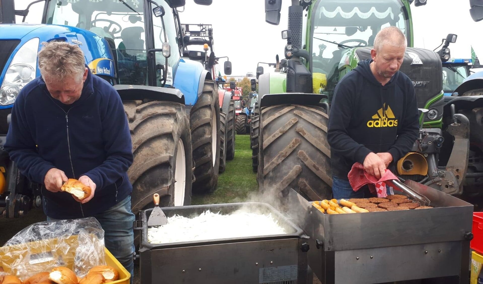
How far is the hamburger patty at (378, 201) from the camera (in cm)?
253.1
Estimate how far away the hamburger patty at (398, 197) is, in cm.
259.2
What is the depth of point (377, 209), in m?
2.277
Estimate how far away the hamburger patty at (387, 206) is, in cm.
237.6
